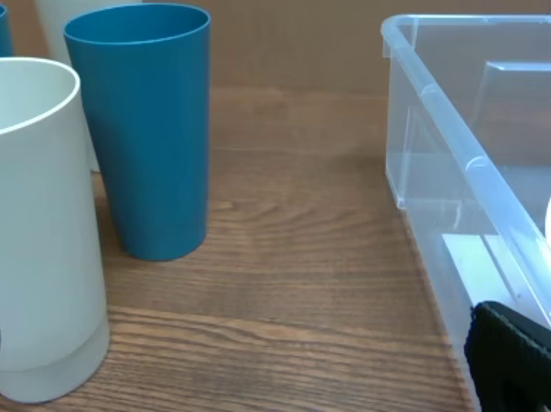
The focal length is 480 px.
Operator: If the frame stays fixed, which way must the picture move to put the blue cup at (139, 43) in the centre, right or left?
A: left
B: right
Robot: B
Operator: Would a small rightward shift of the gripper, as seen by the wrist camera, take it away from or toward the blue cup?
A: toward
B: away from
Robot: B
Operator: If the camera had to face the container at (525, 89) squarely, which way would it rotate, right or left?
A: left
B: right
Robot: B
